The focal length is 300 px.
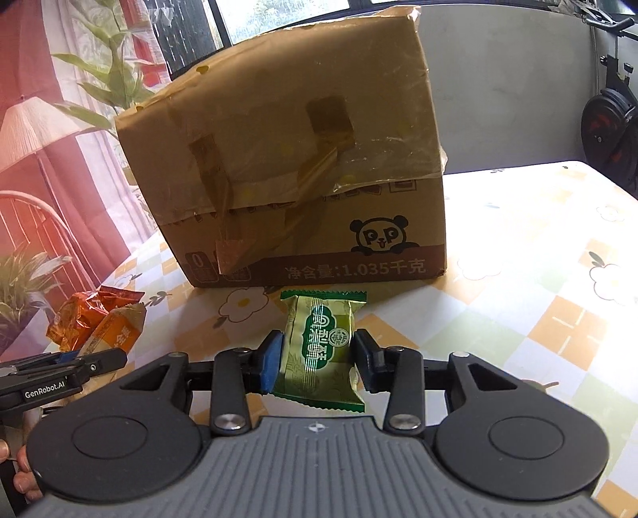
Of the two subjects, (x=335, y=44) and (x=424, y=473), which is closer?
(x=424, y=473)

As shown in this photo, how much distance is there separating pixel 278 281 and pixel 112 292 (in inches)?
9.73

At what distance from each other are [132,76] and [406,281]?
818 mm

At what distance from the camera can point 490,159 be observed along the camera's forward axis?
52.25 inches

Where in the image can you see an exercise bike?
[610, 128]

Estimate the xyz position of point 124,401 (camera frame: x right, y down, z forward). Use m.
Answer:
(-0.047, 0.033, 0.055)

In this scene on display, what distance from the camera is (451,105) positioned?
3.939 feet

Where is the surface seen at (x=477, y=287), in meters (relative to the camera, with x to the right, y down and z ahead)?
(0.133, 0.019, 0.222)

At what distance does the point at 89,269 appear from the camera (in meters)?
0.485

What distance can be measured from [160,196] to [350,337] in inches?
9.31

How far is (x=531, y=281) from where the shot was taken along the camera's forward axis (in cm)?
20.3

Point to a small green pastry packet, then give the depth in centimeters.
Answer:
(321, 347), 13.1 centimeters

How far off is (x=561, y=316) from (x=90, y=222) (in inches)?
29.44

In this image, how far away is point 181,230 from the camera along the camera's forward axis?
0.921ft

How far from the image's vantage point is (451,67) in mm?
1084

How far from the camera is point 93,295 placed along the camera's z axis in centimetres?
29.5

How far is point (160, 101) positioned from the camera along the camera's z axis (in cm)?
19.6

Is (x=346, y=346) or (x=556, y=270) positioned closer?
(x=346, y=346)

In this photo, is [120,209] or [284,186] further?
[120,209]
